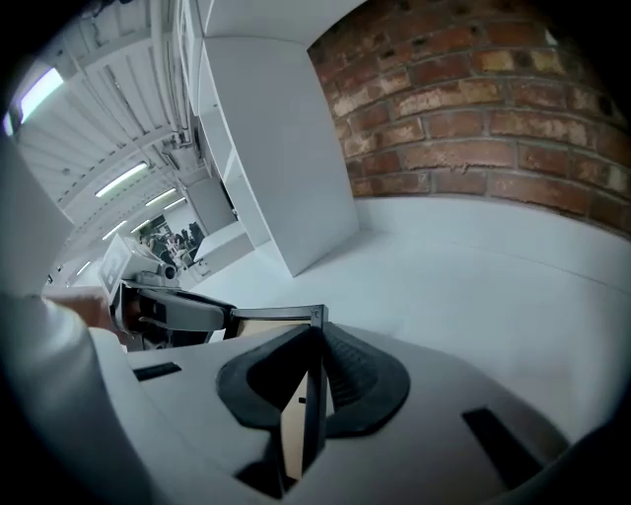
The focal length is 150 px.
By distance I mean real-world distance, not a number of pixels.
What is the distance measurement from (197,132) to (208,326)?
382.7 centimetres

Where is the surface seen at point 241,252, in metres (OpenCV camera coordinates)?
(-0.577, 0.008, 1.057)

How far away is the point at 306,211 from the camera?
283 millimetres

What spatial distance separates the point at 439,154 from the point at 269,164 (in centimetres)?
33.5

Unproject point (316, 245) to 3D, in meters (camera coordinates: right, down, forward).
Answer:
(0.000, -0.012, 0.315)

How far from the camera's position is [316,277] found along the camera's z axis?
27.8cm

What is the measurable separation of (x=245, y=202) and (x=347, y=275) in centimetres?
39.8

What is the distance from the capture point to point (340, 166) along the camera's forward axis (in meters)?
0.31

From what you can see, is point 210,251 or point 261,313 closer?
point 261,313

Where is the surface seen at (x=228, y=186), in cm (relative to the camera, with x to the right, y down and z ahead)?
(-27.5, -19.8, 39.9)

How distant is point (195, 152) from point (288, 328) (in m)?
4.40

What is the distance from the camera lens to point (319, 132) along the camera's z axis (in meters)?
0.26

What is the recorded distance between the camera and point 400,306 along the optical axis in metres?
0.17

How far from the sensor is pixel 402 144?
268 mm

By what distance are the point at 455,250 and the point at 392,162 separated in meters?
0.25

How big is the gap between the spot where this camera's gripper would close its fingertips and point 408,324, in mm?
127

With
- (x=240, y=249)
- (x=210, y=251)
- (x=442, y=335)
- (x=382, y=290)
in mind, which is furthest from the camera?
(x=240, y=249)

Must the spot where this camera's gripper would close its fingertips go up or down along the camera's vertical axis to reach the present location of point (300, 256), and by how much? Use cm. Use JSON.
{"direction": "up", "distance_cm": 4.1}

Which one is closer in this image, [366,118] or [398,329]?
[398,329]

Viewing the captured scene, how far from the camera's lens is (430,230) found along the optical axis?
25.2 cm

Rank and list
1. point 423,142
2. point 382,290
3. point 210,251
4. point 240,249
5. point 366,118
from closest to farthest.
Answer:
point 382,290
point 423,142
point 366,118
point 210,251
point 240,249

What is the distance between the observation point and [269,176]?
22.5cm

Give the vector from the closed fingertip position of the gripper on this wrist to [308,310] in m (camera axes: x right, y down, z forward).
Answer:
(-0.001, -0.002, 0.015)

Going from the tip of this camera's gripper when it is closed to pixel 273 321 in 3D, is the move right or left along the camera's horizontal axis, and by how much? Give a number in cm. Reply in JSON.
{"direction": "left", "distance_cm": 3.4}

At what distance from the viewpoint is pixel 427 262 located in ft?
0.70

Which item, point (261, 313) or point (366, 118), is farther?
point (366, 118)

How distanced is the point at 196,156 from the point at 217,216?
2.41m
